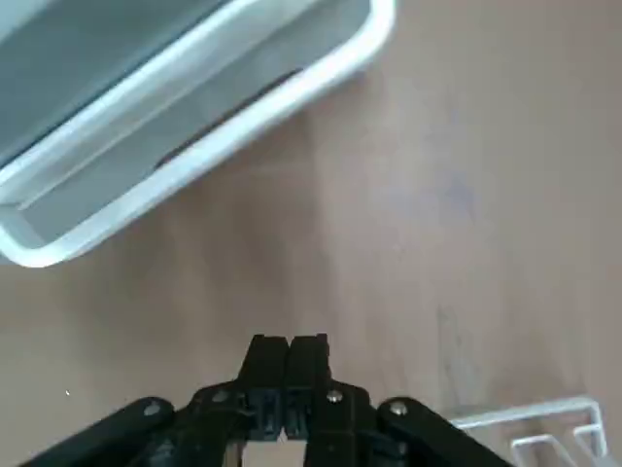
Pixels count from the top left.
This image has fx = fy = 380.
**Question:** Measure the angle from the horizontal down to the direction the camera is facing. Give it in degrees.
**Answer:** 81

